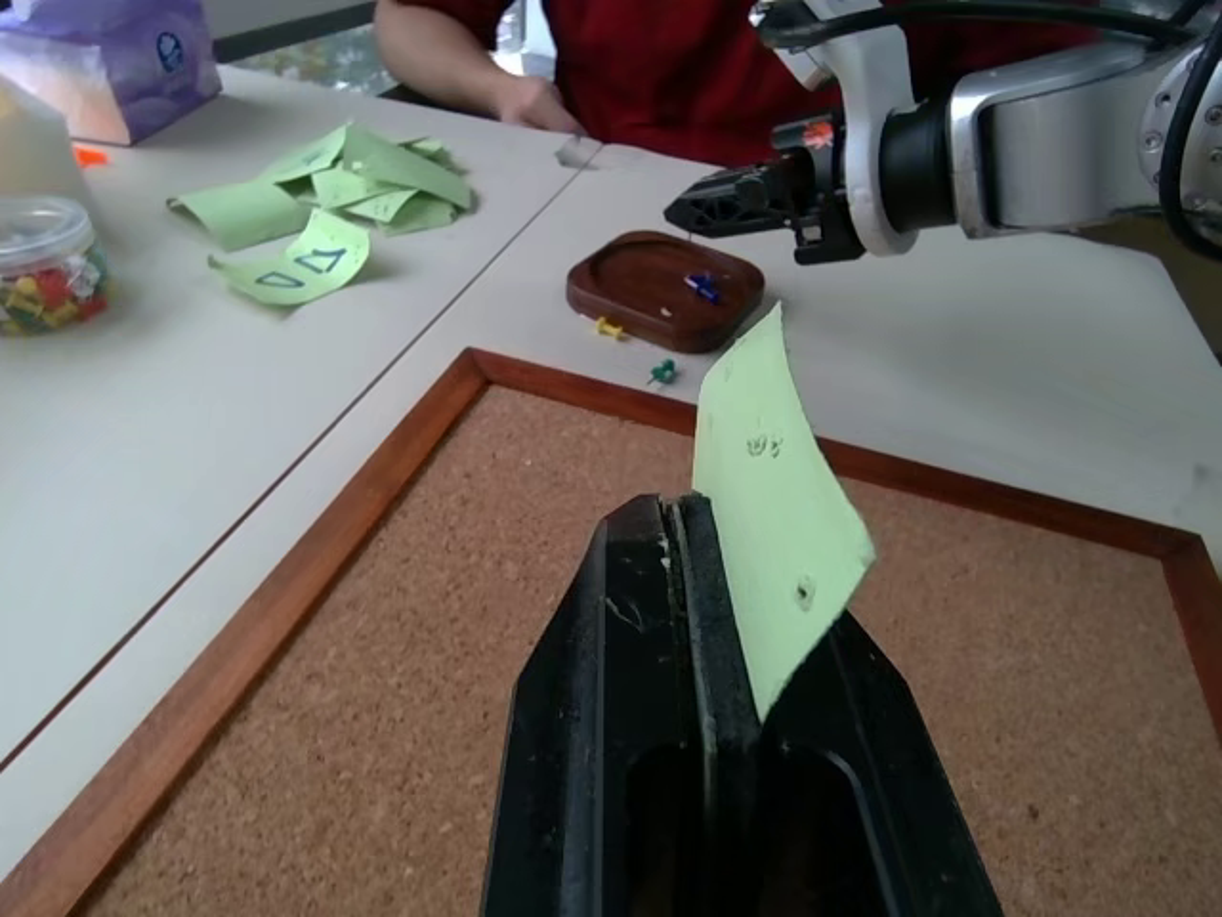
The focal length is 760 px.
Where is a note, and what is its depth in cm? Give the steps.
Pixel: (329, 253)
Edges: (237, 289), (365, 233)
Span in the image = √((365 − 237)² + (289 − 233)²) = 140 px
Real span ≈ 8.0 cm
Distance from the camera = focal length × real span ÷ span in the image = 760 × 8.0 ÷ 140 = 43.4 cm
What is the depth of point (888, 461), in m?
0.30
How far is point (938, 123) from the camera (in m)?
0.27
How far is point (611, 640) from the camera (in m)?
0.06
